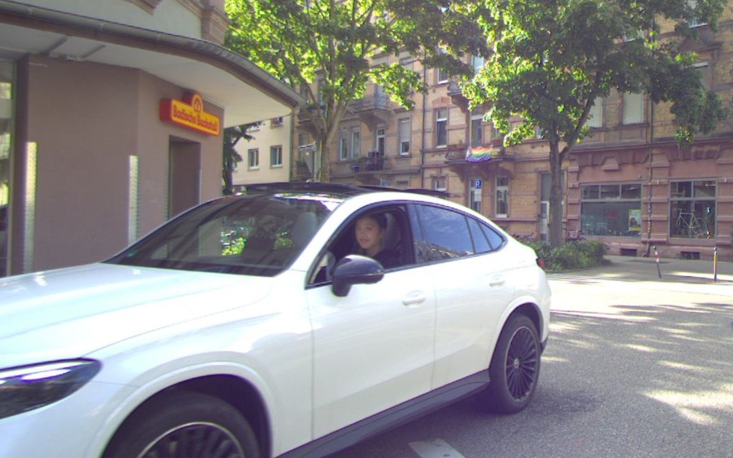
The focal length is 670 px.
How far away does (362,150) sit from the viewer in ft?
131

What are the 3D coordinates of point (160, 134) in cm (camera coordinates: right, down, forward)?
(-253, -116, 898)

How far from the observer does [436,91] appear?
3649 cm

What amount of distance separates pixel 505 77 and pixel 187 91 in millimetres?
14713

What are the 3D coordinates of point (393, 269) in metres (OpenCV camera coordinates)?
(0.19, 0.25, 4.45)

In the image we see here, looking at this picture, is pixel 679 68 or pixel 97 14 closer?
pixel 97 14

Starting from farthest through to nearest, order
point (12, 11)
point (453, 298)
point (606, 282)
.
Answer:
point (606, 282) > point (12, 11) > point (453, 298)

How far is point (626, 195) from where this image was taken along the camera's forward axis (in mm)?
26624

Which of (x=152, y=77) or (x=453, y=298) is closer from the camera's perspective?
(x=453, y=298)

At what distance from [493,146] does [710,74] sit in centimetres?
1158

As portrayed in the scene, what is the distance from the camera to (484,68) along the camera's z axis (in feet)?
76.4

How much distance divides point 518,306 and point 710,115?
17697 millimetres

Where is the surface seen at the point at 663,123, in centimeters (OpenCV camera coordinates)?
(1180, -403, 2507)

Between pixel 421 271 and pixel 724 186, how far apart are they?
22.9m

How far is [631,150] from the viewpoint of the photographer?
26333 millimetres

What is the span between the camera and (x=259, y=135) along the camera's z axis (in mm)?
53024

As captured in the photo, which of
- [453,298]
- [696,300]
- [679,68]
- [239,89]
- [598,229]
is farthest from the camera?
[598,229]

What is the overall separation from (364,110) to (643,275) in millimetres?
26329

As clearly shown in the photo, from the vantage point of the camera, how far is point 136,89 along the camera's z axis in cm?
842

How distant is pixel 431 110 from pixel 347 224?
33810 mm

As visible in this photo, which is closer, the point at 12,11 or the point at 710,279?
the point at 12,11

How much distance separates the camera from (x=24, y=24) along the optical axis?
6827mm

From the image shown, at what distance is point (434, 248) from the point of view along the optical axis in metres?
4.27
